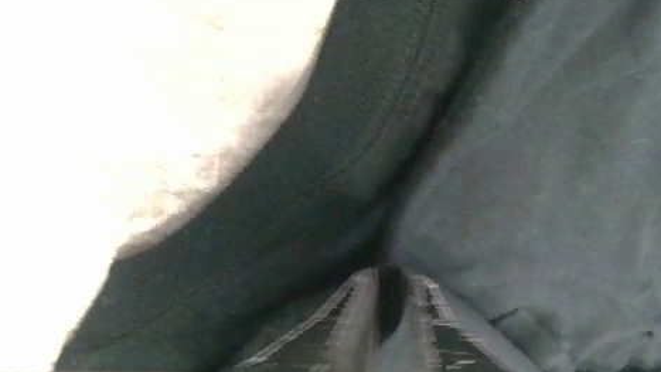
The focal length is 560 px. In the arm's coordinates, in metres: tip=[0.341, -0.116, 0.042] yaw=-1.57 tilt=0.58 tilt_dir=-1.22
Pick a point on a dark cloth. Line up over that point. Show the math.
Dark cloth: at (531, 126)
Spot straight below the gripper: (354, 238)
Error right in the picture ~ 0.061 m
Error up in the picture ~ 0.023 m
Picture right, in the arm's axes = (cos(yaw), sin(yaw)) = (cos(-1.57), sin(-1.57)) = (0.001, -1.000)
Picture up, in the arm's axes = (-sin(yaw), cos(yaw)) = (1.000, 0.001)
Move = error right * picture right + error up * picture up = 0.061 * (0.001, -1.000) + 0.023 * (1.000, 0.001) = (0.023, -0.061) m
Goal = tip + move = (0.341, -0.116) + (0.023, -0.061) = (0.364, -0.177) m
Length of the move = sqrt(0.023**2 + (-0.061)**2) = 0.065 m
Already lined up (within 0.02 m)? 0.065 >= 0.02, so no
